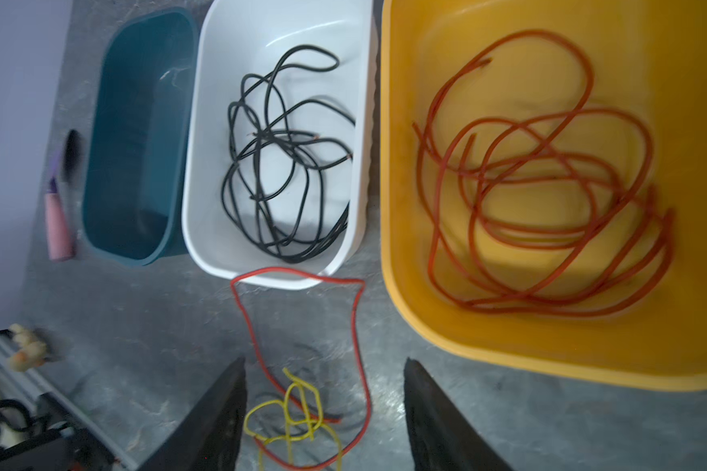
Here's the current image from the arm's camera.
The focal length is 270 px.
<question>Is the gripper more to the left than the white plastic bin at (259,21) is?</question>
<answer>no</answer>
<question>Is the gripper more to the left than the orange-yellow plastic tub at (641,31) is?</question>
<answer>yes</answer>
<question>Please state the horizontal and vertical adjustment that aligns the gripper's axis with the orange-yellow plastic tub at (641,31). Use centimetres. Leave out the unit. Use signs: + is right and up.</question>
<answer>20.0, 11.1</answer>
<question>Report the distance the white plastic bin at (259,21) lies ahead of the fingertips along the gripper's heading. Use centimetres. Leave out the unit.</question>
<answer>25.8</answer>
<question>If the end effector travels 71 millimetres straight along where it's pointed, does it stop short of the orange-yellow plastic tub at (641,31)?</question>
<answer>yes</answer>
